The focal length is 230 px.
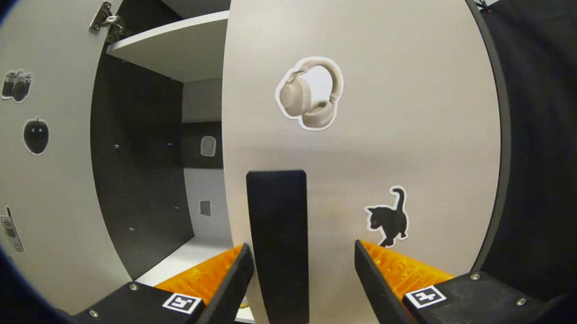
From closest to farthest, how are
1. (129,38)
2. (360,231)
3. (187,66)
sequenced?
(360,231) → (129,38) → (187,66)

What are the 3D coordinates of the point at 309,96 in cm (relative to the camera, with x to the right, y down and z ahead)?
(1.3, -4.7, 13.5)

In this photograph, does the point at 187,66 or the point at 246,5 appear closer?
the point at 246,5

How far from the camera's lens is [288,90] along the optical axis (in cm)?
13.5

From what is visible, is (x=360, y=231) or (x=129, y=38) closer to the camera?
(x=360, y=231)

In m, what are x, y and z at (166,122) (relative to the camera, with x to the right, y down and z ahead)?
(-0.275, -0.094, 0.442)

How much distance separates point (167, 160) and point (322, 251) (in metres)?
0.433

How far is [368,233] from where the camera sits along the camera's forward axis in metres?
0.145

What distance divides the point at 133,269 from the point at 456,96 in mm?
529

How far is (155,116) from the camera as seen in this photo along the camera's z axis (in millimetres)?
401

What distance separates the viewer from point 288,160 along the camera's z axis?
141 mm

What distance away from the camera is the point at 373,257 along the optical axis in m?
0.123

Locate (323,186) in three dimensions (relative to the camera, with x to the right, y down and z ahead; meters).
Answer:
(0.023, 0.019, 0.142)

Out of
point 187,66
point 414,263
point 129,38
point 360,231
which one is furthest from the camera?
point 187,66

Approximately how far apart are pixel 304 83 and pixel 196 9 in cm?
46.5

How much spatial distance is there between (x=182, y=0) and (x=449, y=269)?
0.656 metres

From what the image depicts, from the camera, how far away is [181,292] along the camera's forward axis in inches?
3.22

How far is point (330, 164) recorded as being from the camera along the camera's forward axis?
0.140 m

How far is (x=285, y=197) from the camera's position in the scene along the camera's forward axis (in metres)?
0.141

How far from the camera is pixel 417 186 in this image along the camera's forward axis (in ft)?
0.455

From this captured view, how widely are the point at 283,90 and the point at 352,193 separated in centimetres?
8.8

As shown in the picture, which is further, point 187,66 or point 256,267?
point 187,66

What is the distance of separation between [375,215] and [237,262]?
0.098 metres
